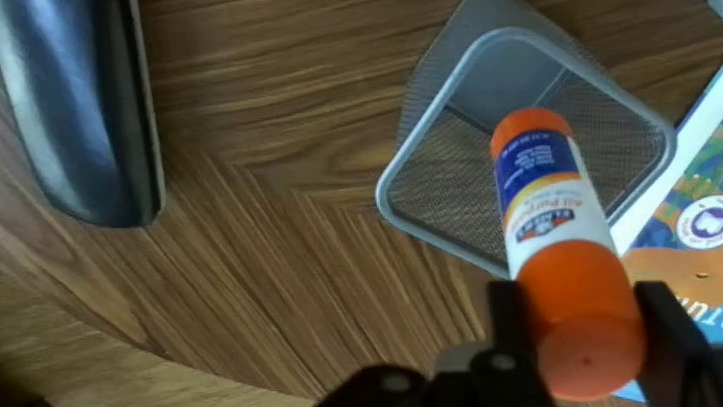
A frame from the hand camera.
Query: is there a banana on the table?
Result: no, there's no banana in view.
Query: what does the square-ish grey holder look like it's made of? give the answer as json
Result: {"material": "metal mesh"}
Query: How far into the scene is the glue stick at (554, 200), counting from the camera, in millimetres? Answer in a sentence.
Result: I'd say 183 mm.
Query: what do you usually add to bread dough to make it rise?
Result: yeast
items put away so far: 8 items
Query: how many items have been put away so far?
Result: 8 items
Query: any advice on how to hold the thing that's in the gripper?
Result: grip it gently but firmly around its body so it doesn't slip or get crushed.
